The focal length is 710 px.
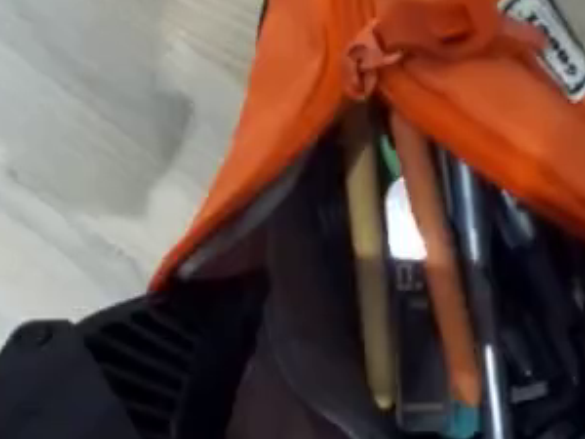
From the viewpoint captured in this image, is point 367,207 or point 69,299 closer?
point 367,207

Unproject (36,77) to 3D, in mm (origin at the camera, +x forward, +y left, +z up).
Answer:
(314, 102, 58)

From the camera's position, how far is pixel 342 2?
19.1 cm

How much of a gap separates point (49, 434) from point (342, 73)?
0.354 ft

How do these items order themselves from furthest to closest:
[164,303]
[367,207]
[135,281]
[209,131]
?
[135,281], [209,131], [367,207], [164,303]

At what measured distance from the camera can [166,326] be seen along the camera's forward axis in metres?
0.160

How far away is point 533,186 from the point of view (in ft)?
0.552

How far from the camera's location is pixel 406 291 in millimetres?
205

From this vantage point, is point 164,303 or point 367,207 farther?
point 367,207

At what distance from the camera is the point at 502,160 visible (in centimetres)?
17.2

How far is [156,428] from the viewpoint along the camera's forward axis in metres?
0.132

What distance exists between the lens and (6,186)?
1.093 ft

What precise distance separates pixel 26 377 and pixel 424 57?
0.382 feet

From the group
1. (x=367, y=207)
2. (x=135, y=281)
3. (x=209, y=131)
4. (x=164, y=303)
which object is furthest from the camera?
(x=135, y=281)

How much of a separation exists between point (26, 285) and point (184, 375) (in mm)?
221

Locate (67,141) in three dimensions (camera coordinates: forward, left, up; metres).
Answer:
(0.316, 0.091, 0.032)

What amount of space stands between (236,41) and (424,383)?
0.479ft

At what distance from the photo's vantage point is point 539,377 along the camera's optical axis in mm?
216

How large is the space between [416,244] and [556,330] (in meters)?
0.055

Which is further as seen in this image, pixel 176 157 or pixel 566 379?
pixel 176 157

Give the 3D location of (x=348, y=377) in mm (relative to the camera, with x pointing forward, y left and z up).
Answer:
(210, -17, -47)

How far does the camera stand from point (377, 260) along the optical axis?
0.204 meters

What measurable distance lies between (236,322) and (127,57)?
16.0 centimetres
